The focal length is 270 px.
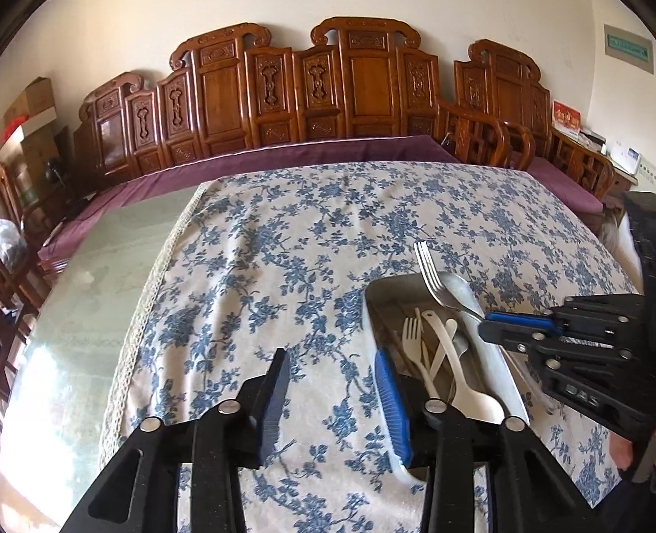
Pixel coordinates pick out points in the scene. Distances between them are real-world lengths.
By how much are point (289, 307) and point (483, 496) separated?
313 millimetres

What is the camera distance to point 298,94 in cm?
109.1

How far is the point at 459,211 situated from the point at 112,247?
76.5cm

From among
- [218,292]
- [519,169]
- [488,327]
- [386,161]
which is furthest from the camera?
[519,169]

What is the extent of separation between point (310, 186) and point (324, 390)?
0.442 meters

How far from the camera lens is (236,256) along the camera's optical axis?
40.2cm

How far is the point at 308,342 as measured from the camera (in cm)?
29.9

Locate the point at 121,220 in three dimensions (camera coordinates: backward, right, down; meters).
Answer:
(-0.575, -0.559, -0.136)

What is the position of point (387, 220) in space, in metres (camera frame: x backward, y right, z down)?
(-0.469, 0.104, -0.083)

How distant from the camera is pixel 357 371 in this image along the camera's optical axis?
26.9cm

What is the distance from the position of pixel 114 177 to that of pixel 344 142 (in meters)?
1.319

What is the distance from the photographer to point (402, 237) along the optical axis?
431mm

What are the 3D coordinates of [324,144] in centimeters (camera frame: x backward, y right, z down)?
(-113.2, -1.5, -54.8)

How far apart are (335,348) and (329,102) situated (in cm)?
119.7

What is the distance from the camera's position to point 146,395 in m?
0.246

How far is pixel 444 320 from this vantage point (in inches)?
11.97

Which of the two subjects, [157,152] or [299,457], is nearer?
[299,457]

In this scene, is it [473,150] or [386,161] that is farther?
[473,150]

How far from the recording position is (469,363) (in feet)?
0.862

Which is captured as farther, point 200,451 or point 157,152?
point 157,152

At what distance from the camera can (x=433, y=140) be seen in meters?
1.139

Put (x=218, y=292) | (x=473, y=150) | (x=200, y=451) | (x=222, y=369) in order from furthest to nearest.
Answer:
(x=473, y=150) > (x=218, y=292) > (x=222, y=369) > (x=200, y=451)

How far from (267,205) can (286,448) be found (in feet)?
1.434
